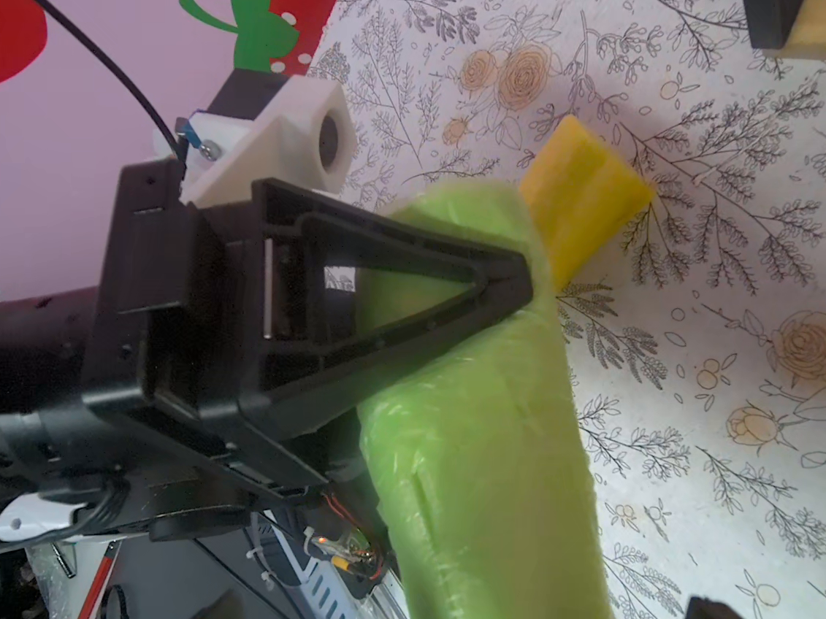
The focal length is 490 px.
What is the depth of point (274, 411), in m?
0.122
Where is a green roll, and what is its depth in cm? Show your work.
Location: (470, 437)
Endpoints: (374, 484), (581, 442)
Apparent size = sqrt((581 - 374)^2 + (484 - 442)^2) = 211 px
Physical size: about 5.5 cm
Depth = focal length * physical size / apparent size = 490 * 5.5 / 211 = 12.8 cm
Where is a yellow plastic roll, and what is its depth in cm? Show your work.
Location: (582, 191)
Endpoints: (531, 164), (606, 242)
Apparent size = sqrt((606 - 531)^2 + (242 - 164)^2) = 108 px
Physical size: about 5.2 cm
Depth = focal length * physical size / apparent size = 490 * 5.2 / 108 = 23.6 cm
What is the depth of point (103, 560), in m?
0.595
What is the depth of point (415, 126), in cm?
36.7
